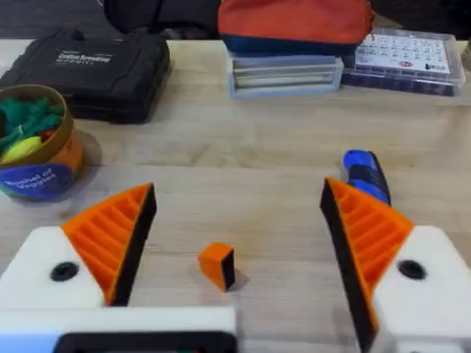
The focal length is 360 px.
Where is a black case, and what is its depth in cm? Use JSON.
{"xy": [105, 73], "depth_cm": 55.4}
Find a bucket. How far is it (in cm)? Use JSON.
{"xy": [35, 176], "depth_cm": 44.1}
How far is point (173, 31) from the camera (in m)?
1.549
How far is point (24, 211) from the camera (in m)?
0.480
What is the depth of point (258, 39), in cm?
55.5
